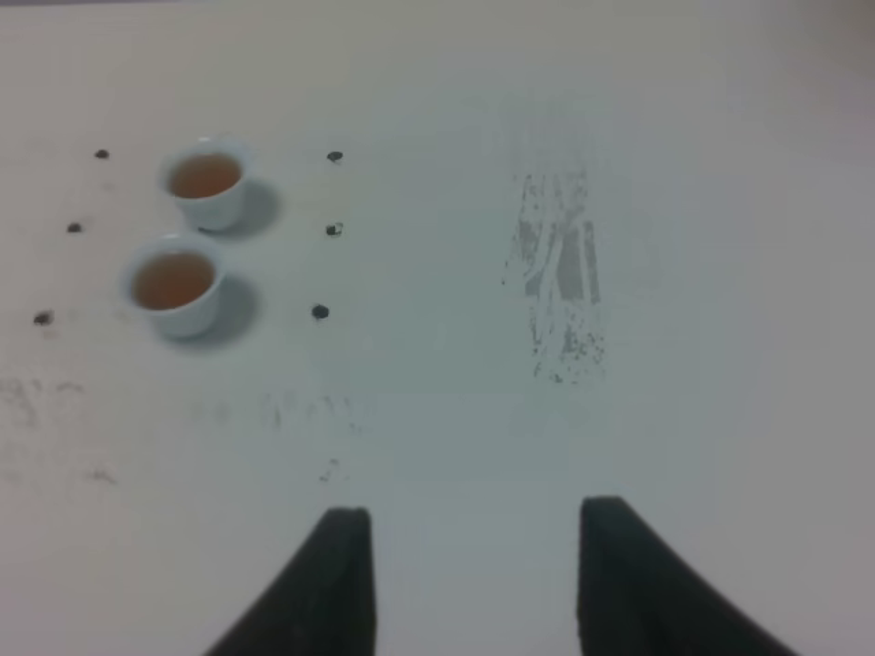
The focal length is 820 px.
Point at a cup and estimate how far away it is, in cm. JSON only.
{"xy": [171, 279], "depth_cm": 46.7}
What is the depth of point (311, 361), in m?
0.460
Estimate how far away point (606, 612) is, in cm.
10.2
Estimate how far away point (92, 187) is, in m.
0.560
